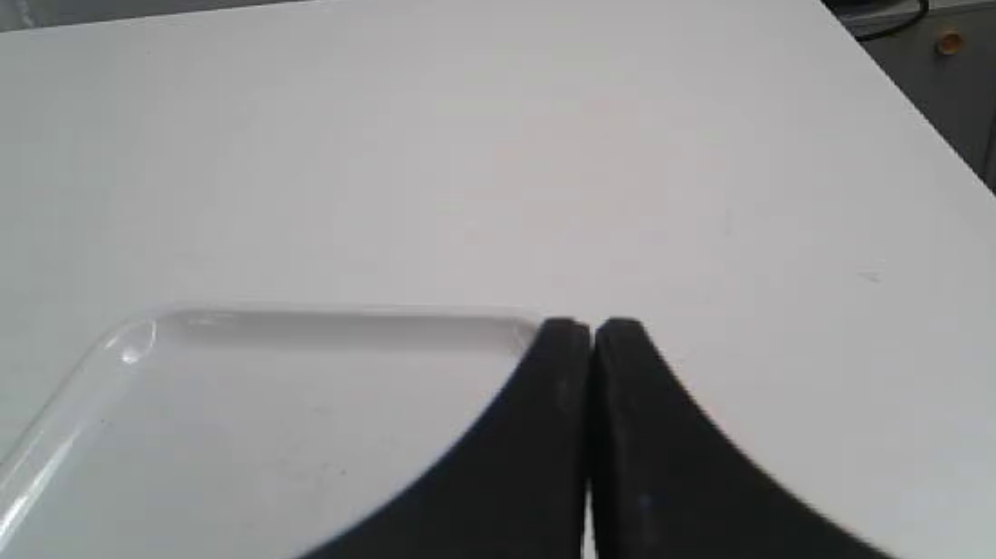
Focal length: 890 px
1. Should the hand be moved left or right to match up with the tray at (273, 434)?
left
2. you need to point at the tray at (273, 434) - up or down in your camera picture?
down
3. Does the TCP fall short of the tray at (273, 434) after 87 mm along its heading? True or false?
true
